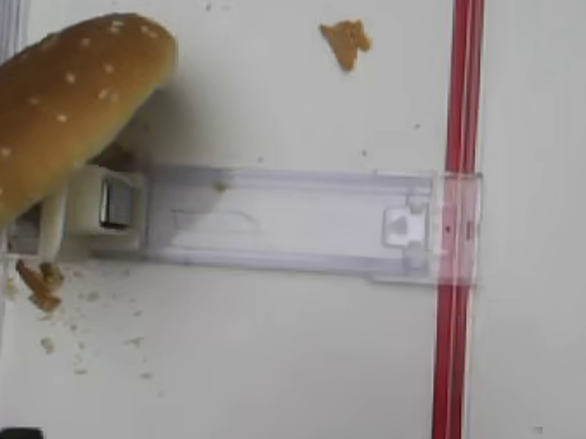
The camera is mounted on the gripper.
Please report the distance between the lens and point column 325, row 45.
299 millimeters
Between point column 266, row 63 and point column 134, row 262, how far is it?
84 millimeters
Distance of point column 134, row 262 from the lens?
298 millimeters
